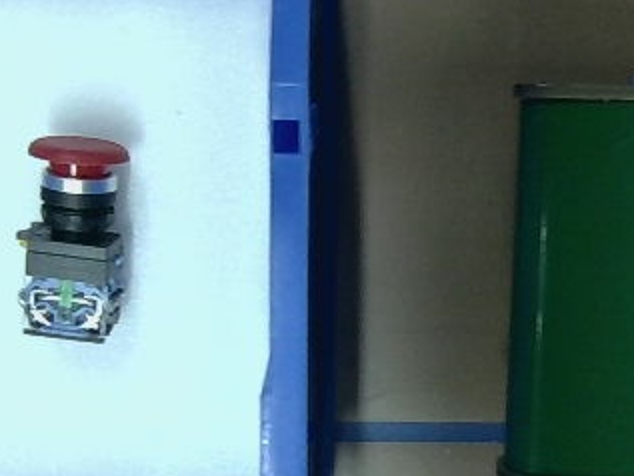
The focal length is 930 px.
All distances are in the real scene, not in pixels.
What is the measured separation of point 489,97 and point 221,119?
0.390 feet

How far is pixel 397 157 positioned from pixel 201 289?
105mm

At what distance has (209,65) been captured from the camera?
37.9 centimetres

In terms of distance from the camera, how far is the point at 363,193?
417mm

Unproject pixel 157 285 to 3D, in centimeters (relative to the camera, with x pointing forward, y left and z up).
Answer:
(39.5, 6.8, -2.0)

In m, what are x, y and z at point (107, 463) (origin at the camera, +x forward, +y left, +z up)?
(0.409, 0.092, -0.099)

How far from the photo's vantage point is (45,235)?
36.8 cm

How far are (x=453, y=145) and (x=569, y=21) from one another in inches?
2.87

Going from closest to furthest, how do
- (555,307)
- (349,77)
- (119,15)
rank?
(555,307), (119,15), (349,77)

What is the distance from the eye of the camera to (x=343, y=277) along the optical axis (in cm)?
42.4

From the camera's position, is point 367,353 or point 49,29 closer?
point 49,29

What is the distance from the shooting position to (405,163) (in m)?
0.415

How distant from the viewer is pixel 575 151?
1.123ft

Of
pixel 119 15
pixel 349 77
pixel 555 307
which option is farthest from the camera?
pixel 349 77

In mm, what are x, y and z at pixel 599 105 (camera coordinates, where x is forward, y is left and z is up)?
(339, -104, 49)

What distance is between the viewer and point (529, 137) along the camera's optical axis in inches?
13.64

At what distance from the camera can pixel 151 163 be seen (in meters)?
0.387

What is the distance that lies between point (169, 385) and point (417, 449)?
123 millimetres

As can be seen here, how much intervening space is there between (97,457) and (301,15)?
0.223 meters

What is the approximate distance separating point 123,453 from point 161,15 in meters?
0.188

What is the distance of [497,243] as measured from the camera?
420 millimetres

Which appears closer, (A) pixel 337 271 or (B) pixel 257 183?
(B) pixel 257 183
